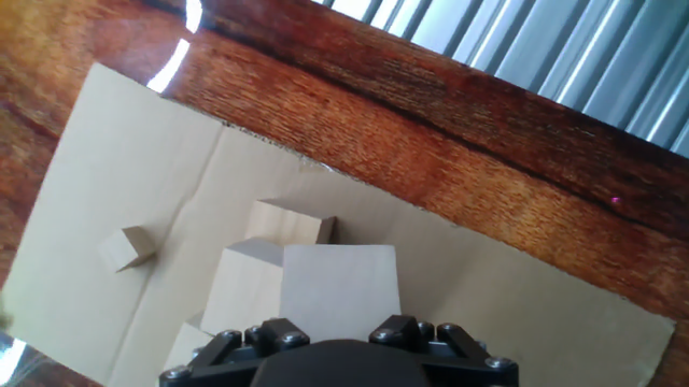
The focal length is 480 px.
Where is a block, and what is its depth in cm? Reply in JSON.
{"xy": [283, 224], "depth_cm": 39.0}
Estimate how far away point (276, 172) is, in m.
0.454
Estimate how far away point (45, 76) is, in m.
0.493
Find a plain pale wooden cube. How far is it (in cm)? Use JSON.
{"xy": [127, 248], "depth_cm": 44.1}
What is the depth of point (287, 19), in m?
0.456
